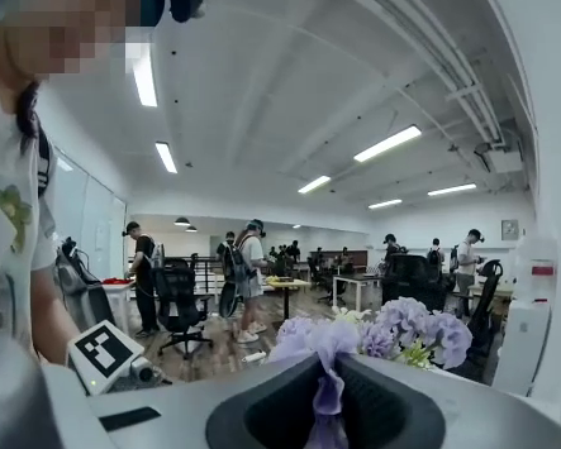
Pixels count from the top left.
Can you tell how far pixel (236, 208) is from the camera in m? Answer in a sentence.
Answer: From the viewpoint of this photo, pixel (236, 208) is 5.80 meters away.
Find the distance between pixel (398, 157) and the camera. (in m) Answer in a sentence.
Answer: From the viewpoint of this photo, pixel (398, 157) is 3.93 meters away.
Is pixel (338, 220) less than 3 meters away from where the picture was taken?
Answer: no
